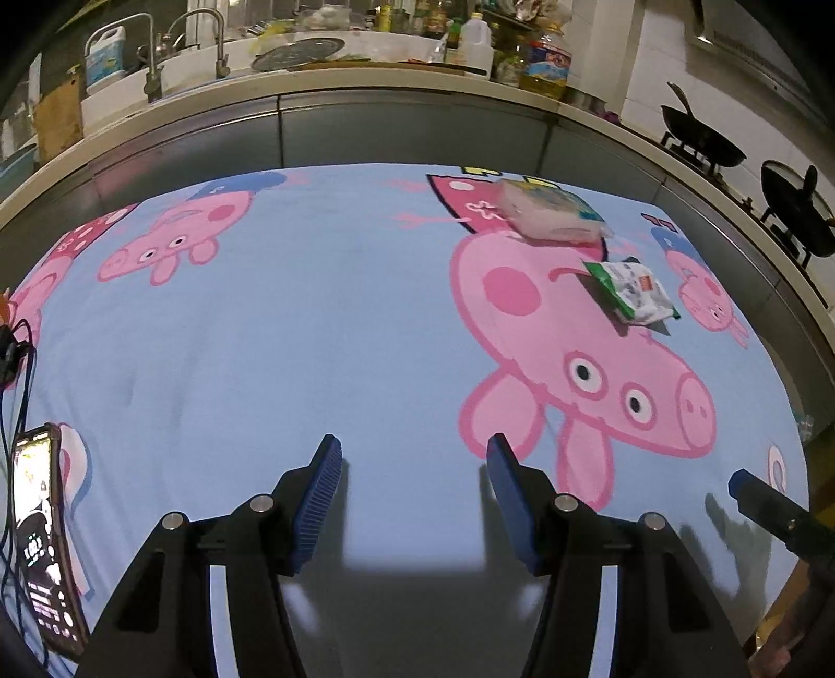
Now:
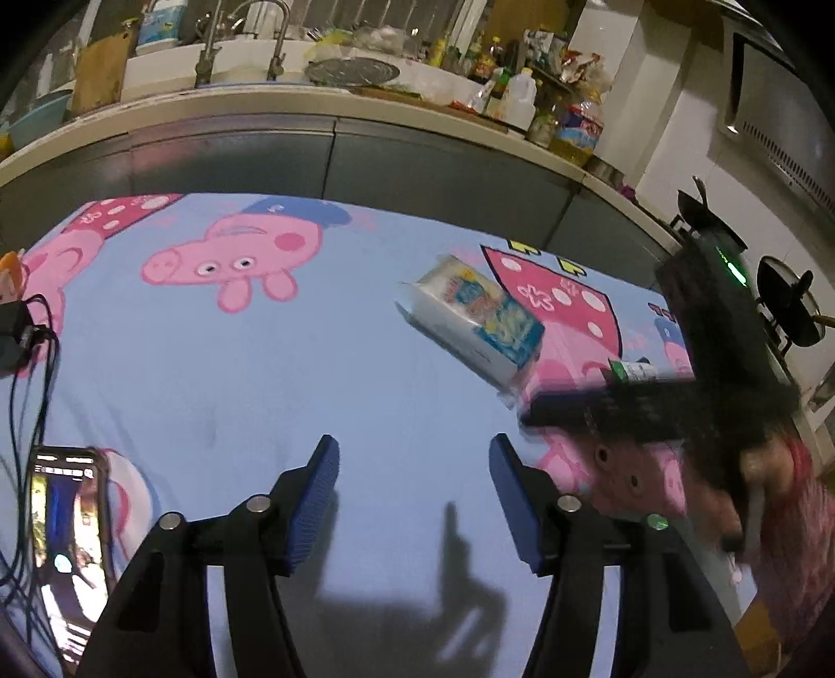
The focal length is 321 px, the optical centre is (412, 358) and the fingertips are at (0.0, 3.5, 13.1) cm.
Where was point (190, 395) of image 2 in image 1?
[120, 362]
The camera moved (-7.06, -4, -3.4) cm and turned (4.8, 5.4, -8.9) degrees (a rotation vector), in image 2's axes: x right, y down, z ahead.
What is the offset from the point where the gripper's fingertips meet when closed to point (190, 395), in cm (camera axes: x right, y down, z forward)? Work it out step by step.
Same point in image 1: (120, 362)
Lens distortion: too large to triangulate
Depth ~ 16.2 cm
Right of the camera ~ -13.7 cm
Down from the camera ~ 2.3 cm
From the fingertips = (right, down, depth) - fingertips = (-13.7, 2.3, 16.2) - (0.0, 3.5, 13.1) = (-13.7, -1.2, 3.1) cm
Between the fingers? no
